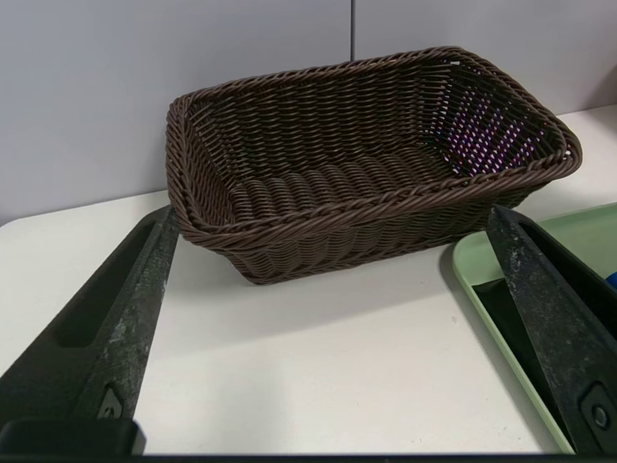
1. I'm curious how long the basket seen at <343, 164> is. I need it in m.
approximately 0.294 meters
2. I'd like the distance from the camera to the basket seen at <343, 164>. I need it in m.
approximately 0.445 meters
